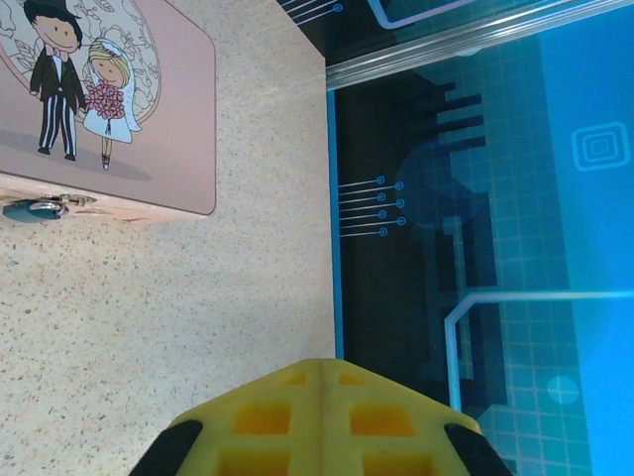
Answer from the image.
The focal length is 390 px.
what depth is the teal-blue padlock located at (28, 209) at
25.4 cm.
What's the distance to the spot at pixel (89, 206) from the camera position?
27.1 cm.
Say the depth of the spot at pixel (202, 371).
43.0 cm.
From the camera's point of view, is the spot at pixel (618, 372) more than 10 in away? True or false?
True.
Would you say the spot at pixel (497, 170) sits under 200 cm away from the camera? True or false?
True.
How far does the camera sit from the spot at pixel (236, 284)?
49.9 cm.
